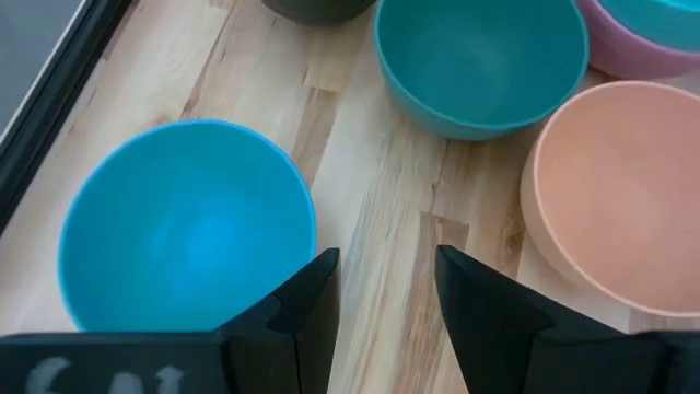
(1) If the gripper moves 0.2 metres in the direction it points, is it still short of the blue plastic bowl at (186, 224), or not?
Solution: No.
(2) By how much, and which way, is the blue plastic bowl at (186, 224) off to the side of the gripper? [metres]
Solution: left by 0.138
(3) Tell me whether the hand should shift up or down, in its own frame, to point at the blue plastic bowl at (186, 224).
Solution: down
